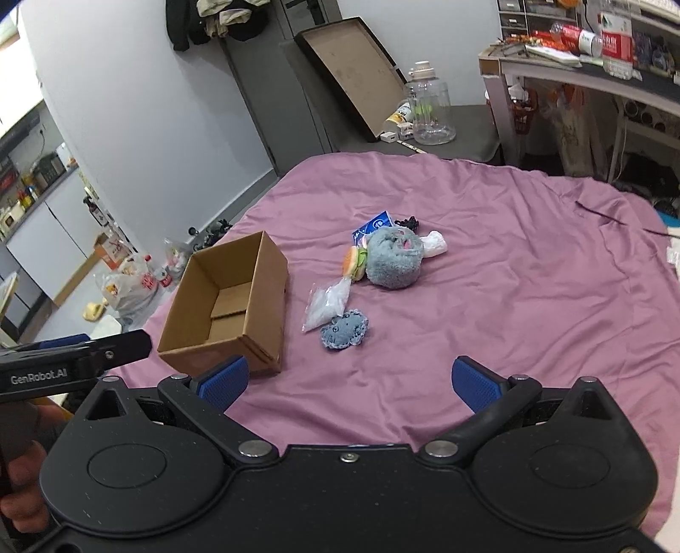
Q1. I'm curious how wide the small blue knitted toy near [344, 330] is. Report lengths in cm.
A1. Maybe 6.6 cm.

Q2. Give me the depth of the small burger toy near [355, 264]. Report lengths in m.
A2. 0.462 m or so.

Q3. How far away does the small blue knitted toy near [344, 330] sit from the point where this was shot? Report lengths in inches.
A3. The depth is 16.0 in.

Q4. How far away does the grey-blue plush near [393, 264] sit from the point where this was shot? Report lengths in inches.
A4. Around 16.3 in.

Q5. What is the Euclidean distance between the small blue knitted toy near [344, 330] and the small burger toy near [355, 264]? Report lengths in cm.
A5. Around 10.4 cm.

